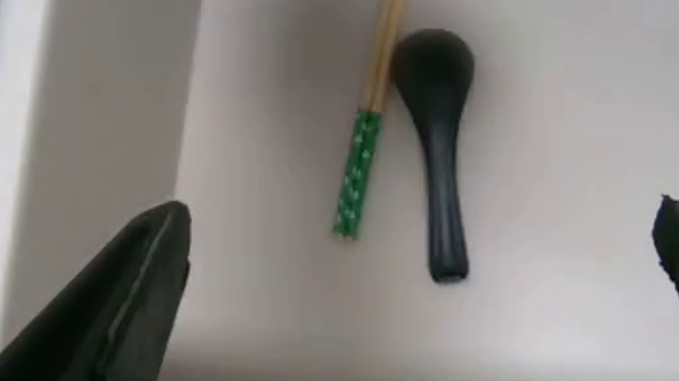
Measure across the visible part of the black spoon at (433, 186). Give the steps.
Actual span ≈ 13.9 cm
Opposite edges: (433, 31), (433, 277)
Span in the image = 277 - 31 = 246 px
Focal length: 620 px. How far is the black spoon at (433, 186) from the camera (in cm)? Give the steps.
Distance from the camera = focal length × actual span / span in the image = 620 × 13.9 / 246 = 35.0 cm
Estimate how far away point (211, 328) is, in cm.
35.8
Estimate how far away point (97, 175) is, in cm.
27.4
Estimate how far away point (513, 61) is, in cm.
36.2
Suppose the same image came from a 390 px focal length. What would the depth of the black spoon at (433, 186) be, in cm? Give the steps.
Distance from the camera = focal length × actual span / span in the image = 390 × 13.9 / 246 = 22.0 cm
